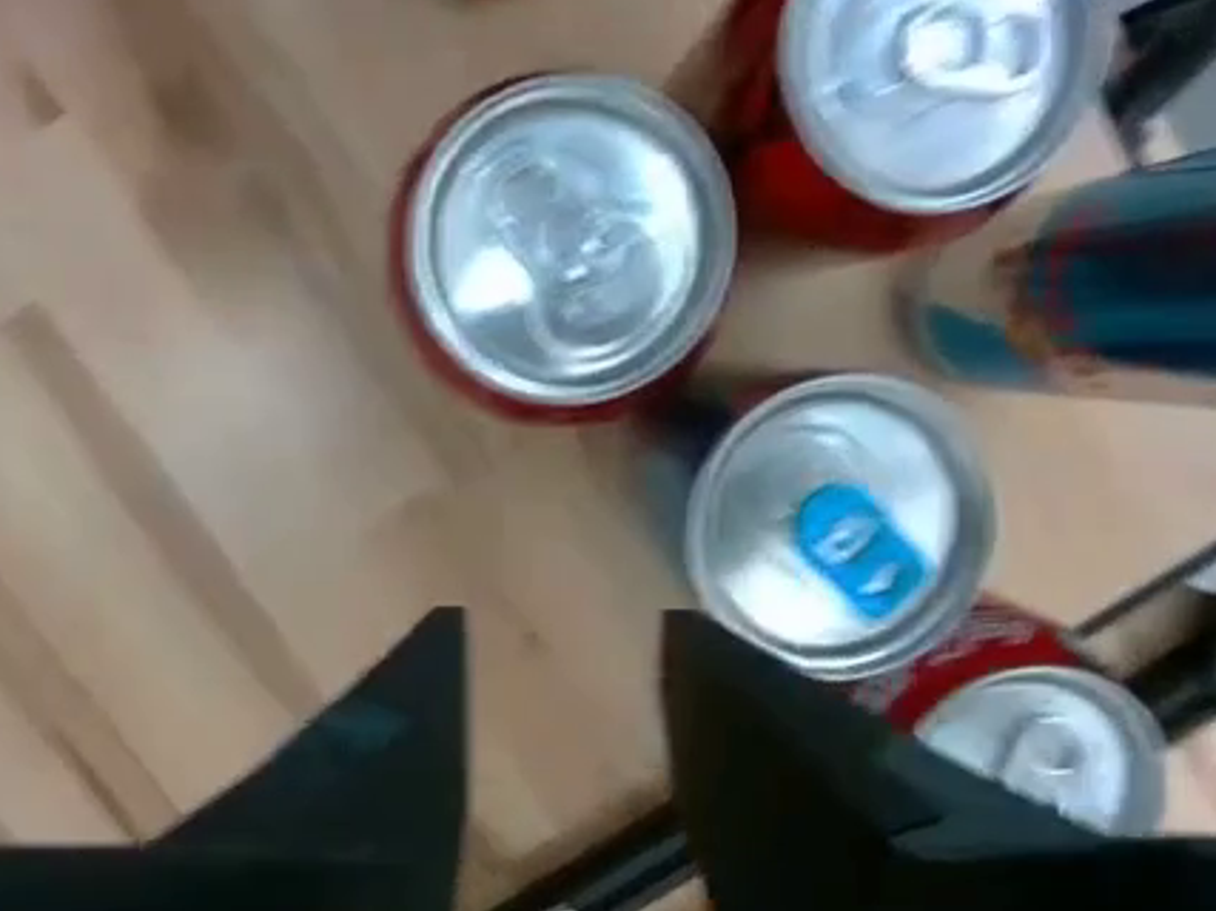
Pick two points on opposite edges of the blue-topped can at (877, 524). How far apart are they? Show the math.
Actual span ≈ 5.4 cm
Opposite edges: (683, 536), (993, 518)
Span in the image = √((993 - 683)² + (536 - 518)²) = 311 px
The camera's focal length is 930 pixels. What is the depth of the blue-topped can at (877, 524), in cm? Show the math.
Distance from the camera = focal length × actual span / span in the image = 930 × 5.4 / 311 = 16.1 cm
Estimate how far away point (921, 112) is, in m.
0.154
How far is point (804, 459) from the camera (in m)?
0.155
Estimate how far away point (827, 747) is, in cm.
7.1
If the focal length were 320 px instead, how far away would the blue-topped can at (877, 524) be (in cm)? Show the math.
Distance from the camera = focal length × actual span / span in the image = 320 × 5.4 / 311 = 5.6 cm
